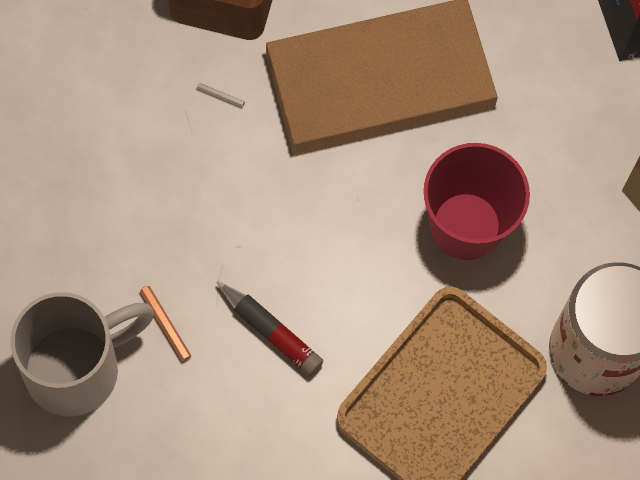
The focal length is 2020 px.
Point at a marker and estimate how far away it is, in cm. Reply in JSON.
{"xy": [273, 330], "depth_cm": 152.1}
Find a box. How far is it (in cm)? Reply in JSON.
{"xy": [380, 76], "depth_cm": 157.9}
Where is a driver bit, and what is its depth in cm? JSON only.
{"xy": [220, 95], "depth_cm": 159.1}
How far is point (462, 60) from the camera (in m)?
1.58
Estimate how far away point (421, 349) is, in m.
1.53
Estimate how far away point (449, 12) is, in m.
1.60
